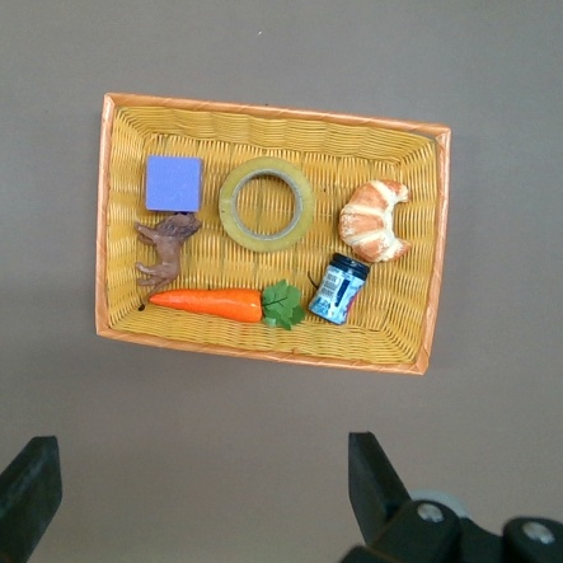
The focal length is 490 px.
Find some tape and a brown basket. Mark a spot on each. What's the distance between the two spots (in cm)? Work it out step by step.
Tape: pixel (264, 165), depth: about 58.6 cm
Brown basket: pixel (343, 151), depth: about 59.3 cm
Difference across the image: about 9.7 cm
Depth difference = 59.3 - 58.6 = 0.7 cm
Straight-line distance = sqrt(difference across the image^2 + depth difference^2) = sqrt(9.7^2 + 0.7^2) = 9.7 cm
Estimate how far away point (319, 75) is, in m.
0.602
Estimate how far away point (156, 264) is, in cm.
60.3
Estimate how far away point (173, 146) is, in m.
0.612
